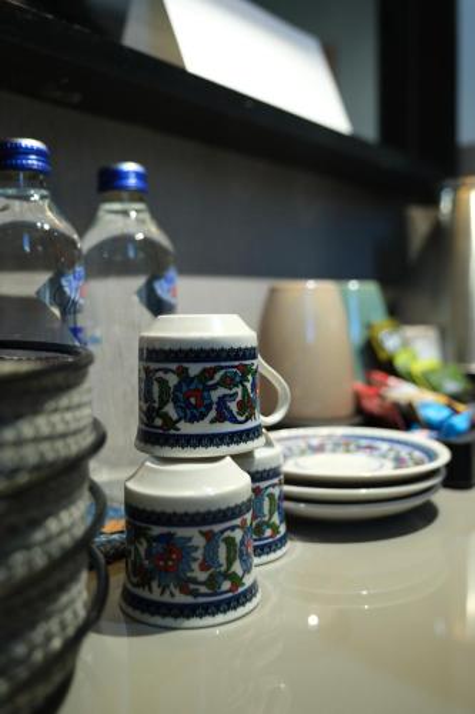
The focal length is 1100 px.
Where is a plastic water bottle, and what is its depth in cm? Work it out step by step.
Position in the image: (123, 304)
Opposite edges: (117, 484), (129, 162)
Span in the image = √((129 - 117)² + (484 - 162)²) = 322 px
Physical span ≈ 20.2 cm
Depth = focal length × physical span / span in the image = 1100 × 20.2 / 322 = 69.0 cm
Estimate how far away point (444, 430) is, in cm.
72.9
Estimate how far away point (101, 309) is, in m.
0.69
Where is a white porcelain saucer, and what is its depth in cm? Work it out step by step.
Position in the image: (357, 456)
Opposite edges: (283, 451), (450, 457)
Span in the image = √((450 - 283)² + (457 - 451)²) = 167 px
Physical span ≈ 10.4 cm
Depth = focal length × physical span / span in the image = 1100 × 10.4 / 167 = 68.5 cm
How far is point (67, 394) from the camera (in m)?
0.41
